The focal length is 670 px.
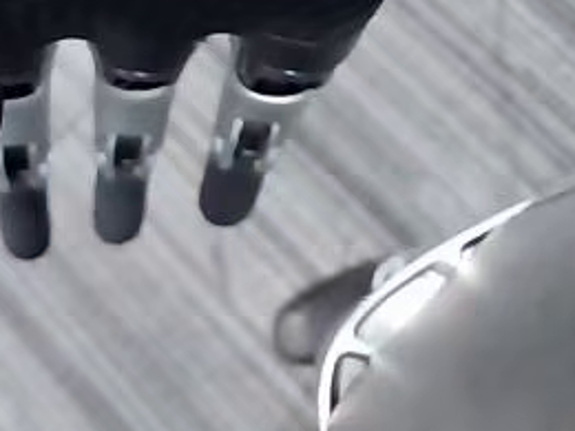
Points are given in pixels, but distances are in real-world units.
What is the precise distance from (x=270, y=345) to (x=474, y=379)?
48.1 cm

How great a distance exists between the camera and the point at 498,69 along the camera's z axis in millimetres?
636

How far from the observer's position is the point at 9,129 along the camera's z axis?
13.2cm

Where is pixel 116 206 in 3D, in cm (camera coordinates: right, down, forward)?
(-4.9, -0.3, 19.1)

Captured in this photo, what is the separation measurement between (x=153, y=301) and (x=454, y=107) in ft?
0.994

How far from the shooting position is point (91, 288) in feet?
2.027

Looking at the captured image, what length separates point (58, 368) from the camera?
60.6cm

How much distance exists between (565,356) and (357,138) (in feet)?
1.688

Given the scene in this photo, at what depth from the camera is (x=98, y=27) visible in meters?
0.093

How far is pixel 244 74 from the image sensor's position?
0.140 m

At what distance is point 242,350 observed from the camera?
1.983 ft

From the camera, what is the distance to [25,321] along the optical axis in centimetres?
61.4

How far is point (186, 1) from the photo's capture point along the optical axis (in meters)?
0.089

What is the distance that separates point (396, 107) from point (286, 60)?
1.691 ft

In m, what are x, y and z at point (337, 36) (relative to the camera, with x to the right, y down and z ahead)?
(0.007, -0.027, 0.114)

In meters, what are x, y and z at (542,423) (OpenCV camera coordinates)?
(0.041, 0.035, 0.121)

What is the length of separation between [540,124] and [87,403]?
45.4 centimetres
